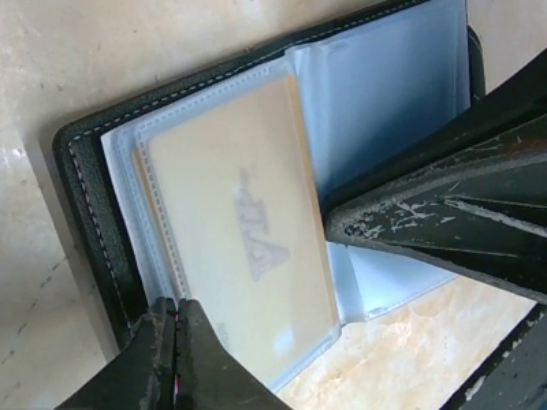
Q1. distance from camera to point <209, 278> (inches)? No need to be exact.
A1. 6 in

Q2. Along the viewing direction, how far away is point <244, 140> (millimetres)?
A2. 160 mm

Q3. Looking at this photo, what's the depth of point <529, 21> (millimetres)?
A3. 289 mm

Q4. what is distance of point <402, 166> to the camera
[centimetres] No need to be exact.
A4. 18 cm

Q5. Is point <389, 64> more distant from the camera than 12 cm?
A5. yes

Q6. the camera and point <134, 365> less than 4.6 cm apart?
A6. no

